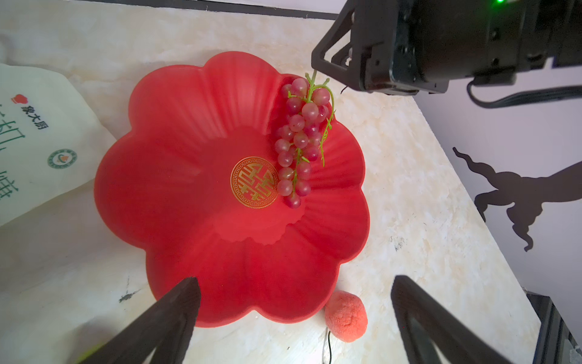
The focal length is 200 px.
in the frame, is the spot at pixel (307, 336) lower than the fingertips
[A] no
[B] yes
B
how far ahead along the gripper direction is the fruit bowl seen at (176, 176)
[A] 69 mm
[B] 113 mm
B
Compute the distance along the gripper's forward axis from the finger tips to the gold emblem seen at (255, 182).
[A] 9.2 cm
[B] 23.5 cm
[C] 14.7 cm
C
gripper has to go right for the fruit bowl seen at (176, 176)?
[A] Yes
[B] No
B
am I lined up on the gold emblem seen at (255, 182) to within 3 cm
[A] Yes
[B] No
B
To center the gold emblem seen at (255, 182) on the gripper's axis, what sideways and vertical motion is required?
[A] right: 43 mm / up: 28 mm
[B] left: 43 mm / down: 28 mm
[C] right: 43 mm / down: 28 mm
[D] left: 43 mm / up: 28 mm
B
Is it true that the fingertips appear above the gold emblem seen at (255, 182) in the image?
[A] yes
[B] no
B
